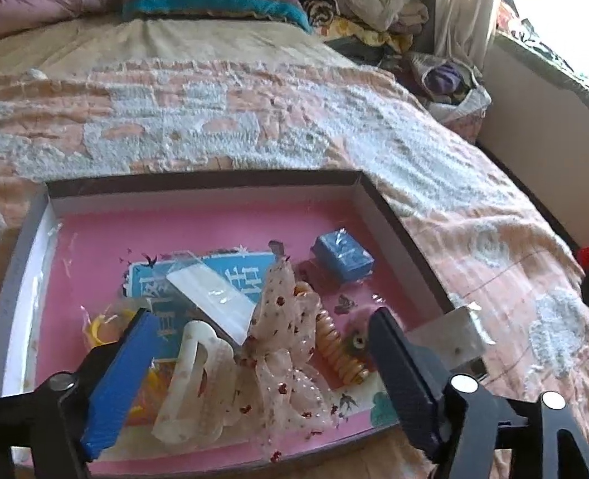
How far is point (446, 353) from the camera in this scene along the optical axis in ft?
0.67

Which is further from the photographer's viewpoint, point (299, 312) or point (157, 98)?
point (157, 98)

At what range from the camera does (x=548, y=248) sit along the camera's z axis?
379mm

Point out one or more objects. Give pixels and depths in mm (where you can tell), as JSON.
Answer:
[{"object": "sheer mesh bow", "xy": [290, 353]}, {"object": "nubbly quilted bedspread", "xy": [206, 119], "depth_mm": 417}, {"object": "cardboard box", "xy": [400, 243], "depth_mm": 287}]

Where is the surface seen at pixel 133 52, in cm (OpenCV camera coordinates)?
(-33.2, -39.6, 58.8)

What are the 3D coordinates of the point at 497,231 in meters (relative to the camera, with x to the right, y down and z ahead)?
(0.244, -0.007, 0.360)

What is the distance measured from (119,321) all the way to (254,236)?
0.13 meters

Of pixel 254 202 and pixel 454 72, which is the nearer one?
pixel 254 202

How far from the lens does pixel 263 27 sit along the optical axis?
0.89 meters

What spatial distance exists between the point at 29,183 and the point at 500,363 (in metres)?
0.47

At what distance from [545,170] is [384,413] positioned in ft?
5.53

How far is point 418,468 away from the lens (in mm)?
179

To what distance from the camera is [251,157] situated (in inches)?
14.35

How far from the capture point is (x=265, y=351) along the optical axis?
16.0 cm

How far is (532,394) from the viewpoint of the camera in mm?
230

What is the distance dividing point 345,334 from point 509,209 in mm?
348

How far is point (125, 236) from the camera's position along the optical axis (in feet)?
0.84

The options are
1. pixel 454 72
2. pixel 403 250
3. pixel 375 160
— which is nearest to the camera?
pixel 403 250
